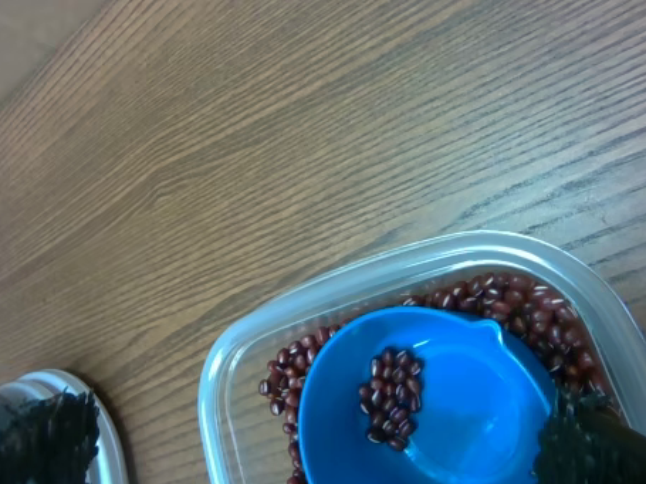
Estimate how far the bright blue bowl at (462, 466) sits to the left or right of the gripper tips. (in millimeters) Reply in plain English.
Compared with the fingertips, the bright blue bowl at (462, 466) sits off to the side by 53 millimeters to the right.
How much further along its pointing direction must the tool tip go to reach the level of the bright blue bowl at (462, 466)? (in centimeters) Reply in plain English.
The axial distance from the jaws to the bright blue bowl at (462, 466) is 5.6 centimeters.
